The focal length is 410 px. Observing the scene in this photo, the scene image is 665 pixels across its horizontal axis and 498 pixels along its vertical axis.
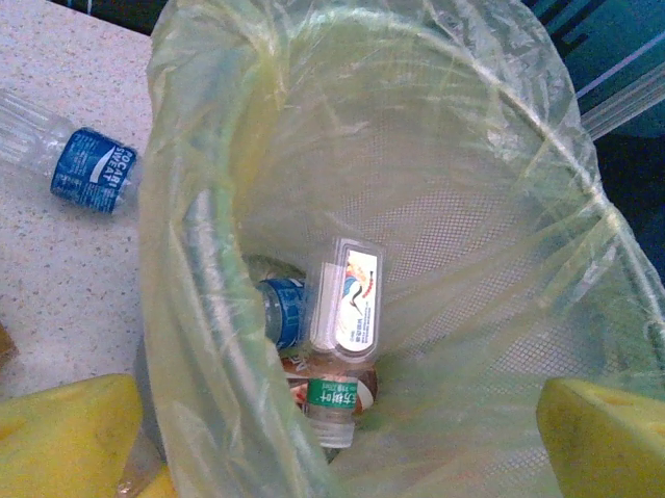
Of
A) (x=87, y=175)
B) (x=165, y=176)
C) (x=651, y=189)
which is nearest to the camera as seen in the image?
(x=165, y=176)

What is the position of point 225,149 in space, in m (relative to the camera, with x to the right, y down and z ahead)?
(-0.029, -0.027, 0.110)

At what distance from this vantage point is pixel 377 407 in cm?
36.5

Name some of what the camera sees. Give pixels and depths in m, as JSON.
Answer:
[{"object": "bag liner", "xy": [186, 260], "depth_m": 0.085}]

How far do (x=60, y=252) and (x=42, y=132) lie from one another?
0.313ft

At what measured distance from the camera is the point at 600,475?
0.237 feet

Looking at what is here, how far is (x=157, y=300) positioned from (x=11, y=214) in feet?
1.07

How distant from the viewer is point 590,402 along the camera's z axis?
0.07m

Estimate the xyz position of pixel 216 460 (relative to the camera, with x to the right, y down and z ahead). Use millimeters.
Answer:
(-23, 43, 81)

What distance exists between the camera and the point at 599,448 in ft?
0.24

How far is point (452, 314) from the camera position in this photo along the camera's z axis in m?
0.33

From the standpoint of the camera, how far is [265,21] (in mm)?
136

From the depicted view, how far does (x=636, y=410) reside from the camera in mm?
73

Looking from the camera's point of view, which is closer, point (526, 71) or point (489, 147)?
point (526, 71)

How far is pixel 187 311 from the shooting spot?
8.3 centimetres

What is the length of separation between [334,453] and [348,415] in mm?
63

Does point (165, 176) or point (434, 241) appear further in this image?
point (434, 241)

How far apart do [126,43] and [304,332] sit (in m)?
0.39
